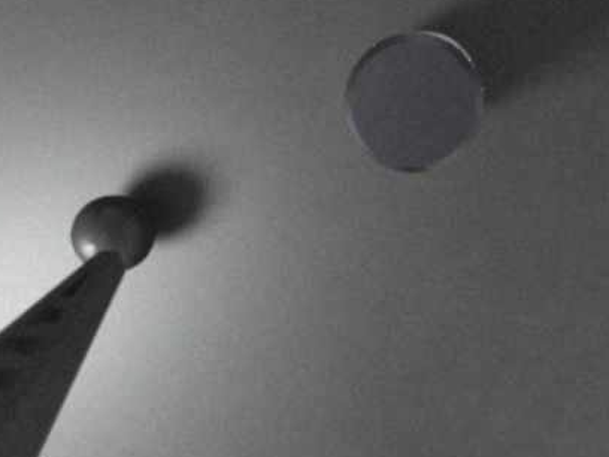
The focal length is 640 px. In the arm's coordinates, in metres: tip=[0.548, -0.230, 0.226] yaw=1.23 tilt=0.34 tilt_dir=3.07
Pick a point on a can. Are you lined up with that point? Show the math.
Can: pixel (414, 102)
Going straight down, the gripper lands at: (430, 121)
Gap right in the picture ~ -0.007 m
Gap up in the picture ~ 0.009 m
Picture right, in the arm's axes = (cos(yaw), sin(yaw)) = (cos(1.23), sin(1.23)) = (0.334, 0.942)
Picture up, in the arm's axes = (-sin(yaw), cos(yaw)) = (-0.942, 0.334)
Move = gap right * picture right + gap up * picture up = -0.007 * (0.334, 0.942) + 0.009 * (-0.942, 0.334) = (-0.011, -0.004) m
Target = tip + move = (0.548, -0.230) + (-0.011, -0.004) = (0.537, -0.234) m
Length of the move = sqrt((-0.011)**2 + (-0.004)**2) = 0.012 m
Lined up (within 0.02 m)? 0.012 < 0.02, so yes
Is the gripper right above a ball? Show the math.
Ball: pixel (114, 229)
Going straight down, the gripper lands at: (430, 121)
Gap right in the picture ~ -0.206 m
Gap up in the picture ~ -0.080 m
Picture right, in the arm's axes = (cos(yaw), sin(yaw)) = (cos(1.23), sin(1.23)) = (0.334, 0.942)
Picture up, in the arm's axes = (-sin(yaw), cos(yaw)) = (-0.942, 0.334)
Move = gap right * picture right + gap up * picture up = -0.206 * (0.334, 0.942) + (-0.080) * (-0.942, 0.334) = (0.007, -0.221) m
Target = tip + move = (0.548, -0.230) + (0.007, -0.221) = (0.555, -0.451) m
Length of the move = sqrt(0.007**2 + (-0.221)**2) = 0.221 m
Lined up (within 0.02 m)? 0.221 >= 0.02, so no
